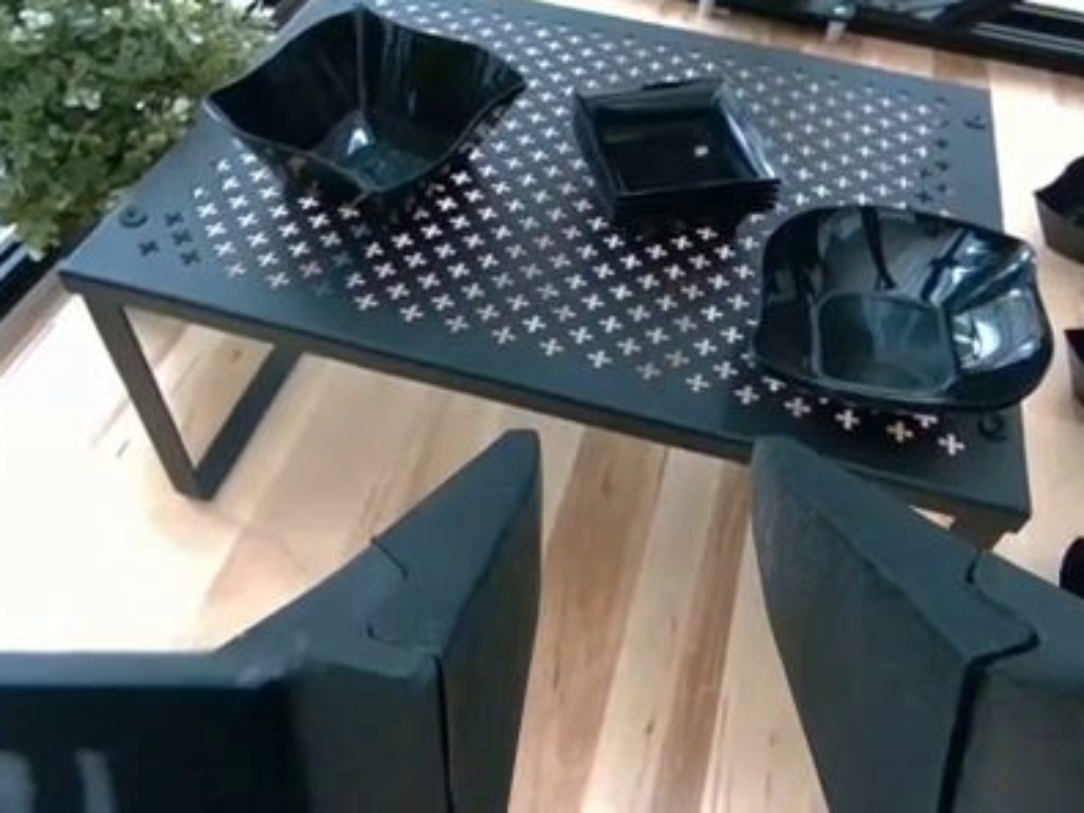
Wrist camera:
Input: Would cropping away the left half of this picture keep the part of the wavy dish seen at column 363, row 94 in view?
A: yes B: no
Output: B
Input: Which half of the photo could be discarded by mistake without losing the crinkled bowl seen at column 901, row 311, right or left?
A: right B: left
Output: B
